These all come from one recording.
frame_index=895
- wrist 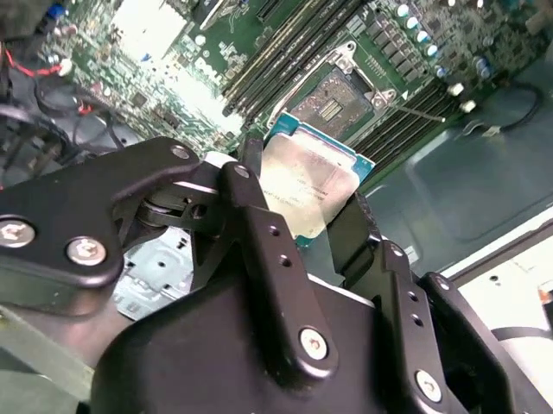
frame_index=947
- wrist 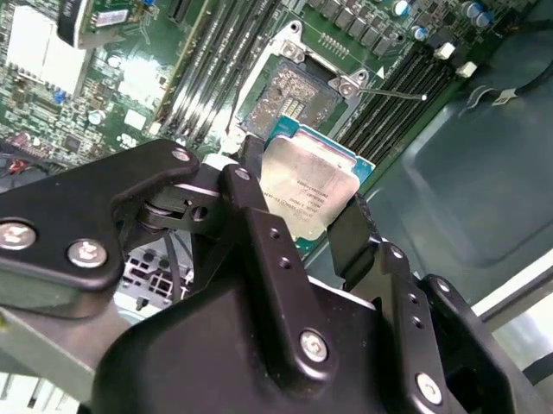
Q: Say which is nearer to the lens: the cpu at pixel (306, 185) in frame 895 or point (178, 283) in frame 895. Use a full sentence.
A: Of the cpu at pixel (306, 185) in frame 895 and point (178, 283) in frame 895, the one in front from the camera's view is the cpu at pixel (306, 185) in frame 895.
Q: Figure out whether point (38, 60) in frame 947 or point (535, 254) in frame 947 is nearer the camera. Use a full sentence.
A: In the depth comparison of point (535, 254) in frame 947 and point (38, 60) in frame 947, the closer one is point (535, 254) in frame 947.
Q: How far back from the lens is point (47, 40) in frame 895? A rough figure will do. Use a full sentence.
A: The estimated depth of point (47, 40) in frame 895 from the camera is 11 inches.
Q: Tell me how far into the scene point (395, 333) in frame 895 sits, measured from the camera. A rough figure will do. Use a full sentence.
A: Judging by eye, point (395, 333) in frame 895 is 3 inches from the camera.
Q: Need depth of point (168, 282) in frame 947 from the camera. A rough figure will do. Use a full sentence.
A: Seen from the camera, point (168, 282) in frame 947 lies at a depth of 13 inches.
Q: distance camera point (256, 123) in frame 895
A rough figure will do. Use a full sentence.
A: The distance between the lens and point (256, 123) in frame 895 is 13 inches.
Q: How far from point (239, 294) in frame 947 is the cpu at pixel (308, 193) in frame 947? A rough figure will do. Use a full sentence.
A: The straight-line distance between the cpu at pixel (308, 193) in frame 947 and point (239, 294) in frame 947 is 3 inches.
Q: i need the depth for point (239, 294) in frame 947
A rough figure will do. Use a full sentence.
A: Looking through the camera, point (239, 294) in frame 947 is about 3 inches away.
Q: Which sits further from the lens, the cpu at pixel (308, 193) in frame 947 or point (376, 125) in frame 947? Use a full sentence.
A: Of point (376, 125) in frame 947 and the cpu at pixel (308, 193) in frame 947, the more distant from the viewpoint is point (376, 125) in frame 947.
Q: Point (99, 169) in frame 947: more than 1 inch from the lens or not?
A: Yes.
